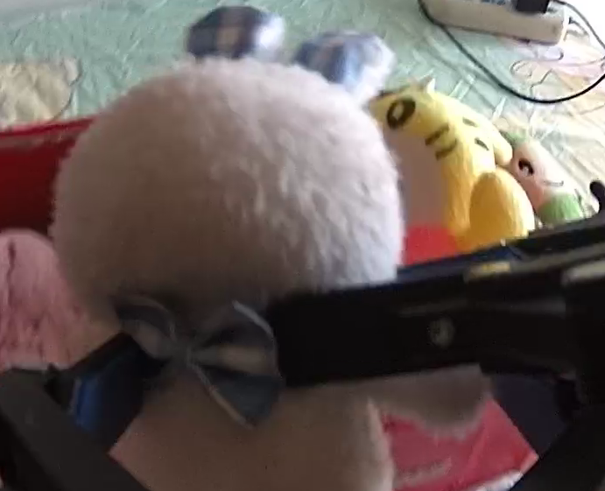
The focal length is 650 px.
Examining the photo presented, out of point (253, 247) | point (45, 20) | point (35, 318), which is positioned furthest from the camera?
point (45, 20)

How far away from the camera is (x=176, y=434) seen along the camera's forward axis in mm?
118

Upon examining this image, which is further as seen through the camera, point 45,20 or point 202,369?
point 45,20

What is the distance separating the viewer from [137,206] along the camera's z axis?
0.382 feet

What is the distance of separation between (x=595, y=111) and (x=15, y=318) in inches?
22.40

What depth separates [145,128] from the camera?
0.12 meters

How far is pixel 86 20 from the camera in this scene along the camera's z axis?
25.41 inches

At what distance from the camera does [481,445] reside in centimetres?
28.4

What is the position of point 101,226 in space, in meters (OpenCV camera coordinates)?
(-0.038, -0.003, 0.118)

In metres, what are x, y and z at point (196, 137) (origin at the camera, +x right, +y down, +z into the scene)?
(-0.019, -0.019, 0.117)

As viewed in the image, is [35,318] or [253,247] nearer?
[253,247]

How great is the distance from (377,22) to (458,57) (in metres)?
0.10

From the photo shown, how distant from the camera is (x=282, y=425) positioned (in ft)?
0.37

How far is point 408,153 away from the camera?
0.30 m

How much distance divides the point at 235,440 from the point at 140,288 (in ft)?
0.11

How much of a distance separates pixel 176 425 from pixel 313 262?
0.04m

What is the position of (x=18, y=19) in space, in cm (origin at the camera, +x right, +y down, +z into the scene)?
(-31.4, -23.9, 63.6)

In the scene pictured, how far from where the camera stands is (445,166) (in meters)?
0.29

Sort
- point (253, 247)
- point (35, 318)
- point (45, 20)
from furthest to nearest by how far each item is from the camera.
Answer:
point (45, 20) > point (35, 318) > point (253, 247)

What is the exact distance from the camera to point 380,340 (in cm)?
10.2

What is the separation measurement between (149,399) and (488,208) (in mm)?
202

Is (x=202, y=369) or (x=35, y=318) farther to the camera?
(x=35, y=318)

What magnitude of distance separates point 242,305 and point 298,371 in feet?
0.05
